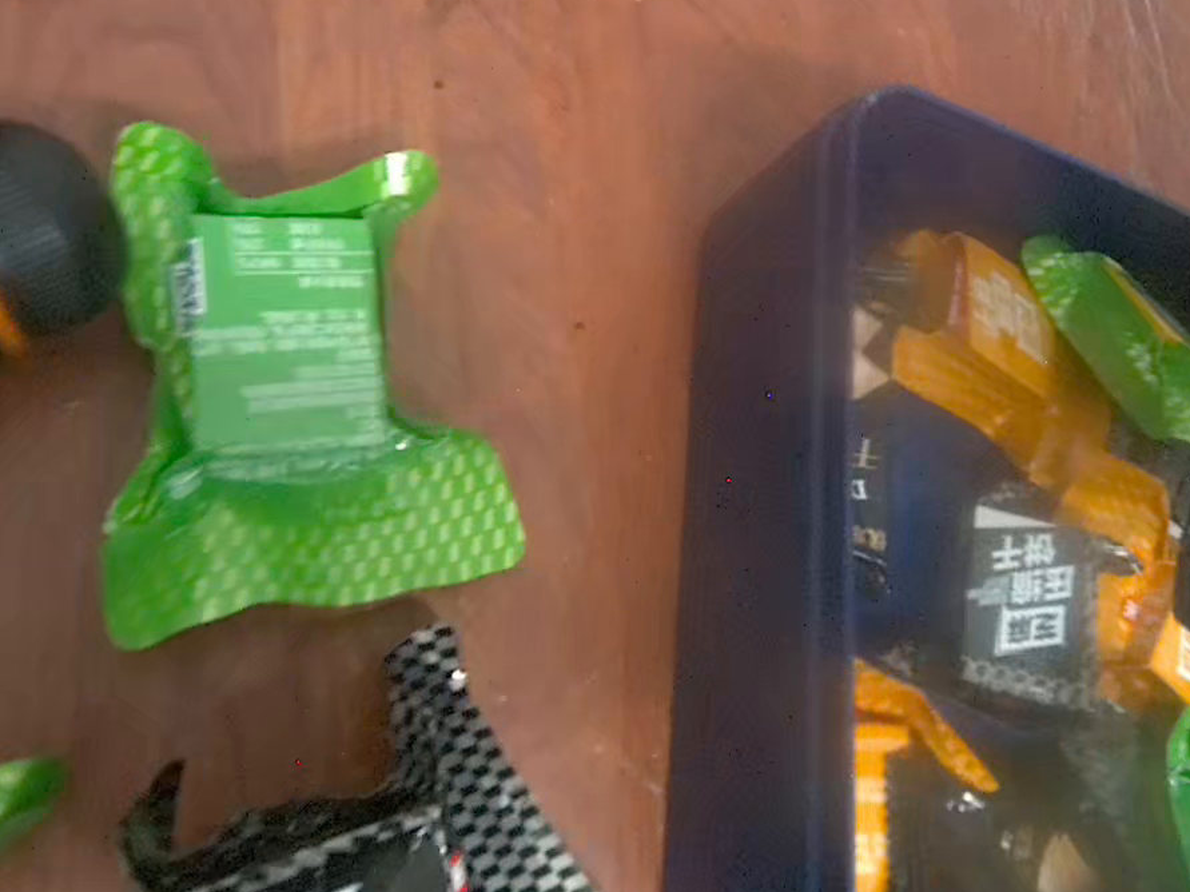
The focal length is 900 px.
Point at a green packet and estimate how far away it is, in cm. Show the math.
Position in the image: (293, 496)
Opposite edges: (241, 196), (321, 607)
Span in the image = √((321 - 241)² + (607 - 196)²) = 419 px
Physical span ≈ 8.3 cm
Depth = focal length · physical span / span in the image = 900 · 8.3 / 419 = 17.8 cm
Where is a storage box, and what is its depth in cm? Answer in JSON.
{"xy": [764, 429], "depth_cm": 19.9}
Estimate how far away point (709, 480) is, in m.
0.213
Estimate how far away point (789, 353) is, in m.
0.197
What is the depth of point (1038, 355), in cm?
26.3
